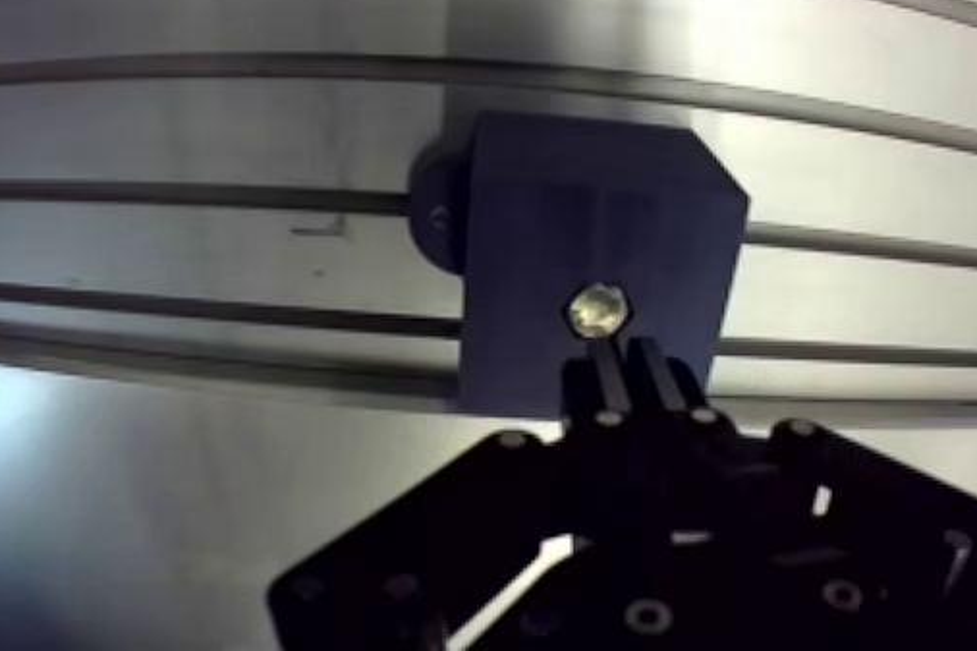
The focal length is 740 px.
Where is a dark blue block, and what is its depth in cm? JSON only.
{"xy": [607, 199], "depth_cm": 18.7}
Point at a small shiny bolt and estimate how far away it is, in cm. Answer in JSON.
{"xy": [597, 306], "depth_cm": 20.0}
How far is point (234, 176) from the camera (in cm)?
25.9
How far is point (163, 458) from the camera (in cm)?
31.0
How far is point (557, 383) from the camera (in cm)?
21.2
